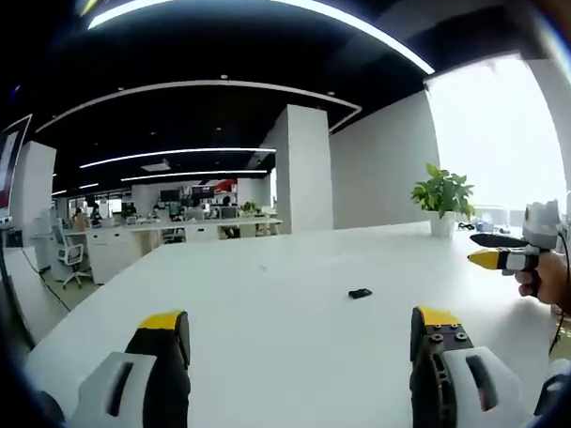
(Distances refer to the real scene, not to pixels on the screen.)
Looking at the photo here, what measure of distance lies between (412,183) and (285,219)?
1800mm

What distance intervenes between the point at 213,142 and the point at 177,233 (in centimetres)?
211.7

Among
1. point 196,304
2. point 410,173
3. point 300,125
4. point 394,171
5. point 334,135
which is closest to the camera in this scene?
point 196,304

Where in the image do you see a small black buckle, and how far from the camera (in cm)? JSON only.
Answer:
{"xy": [360, 293], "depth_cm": 31.2}

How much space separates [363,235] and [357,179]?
249.1 cm

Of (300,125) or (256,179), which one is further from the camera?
(256,179)

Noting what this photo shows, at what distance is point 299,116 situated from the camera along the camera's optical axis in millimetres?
2654

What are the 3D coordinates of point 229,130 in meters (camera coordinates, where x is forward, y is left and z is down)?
(3.552, 1.103, -1.628)

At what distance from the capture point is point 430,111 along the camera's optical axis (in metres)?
1.73

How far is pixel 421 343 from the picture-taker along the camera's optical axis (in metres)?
0.06

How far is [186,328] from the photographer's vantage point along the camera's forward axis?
9.1 centimetres

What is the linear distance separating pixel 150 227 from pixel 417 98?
147.88 inches

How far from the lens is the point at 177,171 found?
15.021 feet

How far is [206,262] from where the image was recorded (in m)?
0.57

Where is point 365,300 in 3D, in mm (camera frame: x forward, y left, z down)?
(288, -132, 144)

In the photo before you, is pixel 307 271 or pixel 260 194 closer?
pixel 307 271

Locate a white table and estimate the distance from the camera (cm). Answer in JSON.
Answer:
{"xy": [267, 342], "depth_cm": 20.3}

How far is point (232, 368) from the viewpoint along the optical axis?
153mm

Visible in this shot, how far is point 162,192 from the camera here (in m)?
3.94
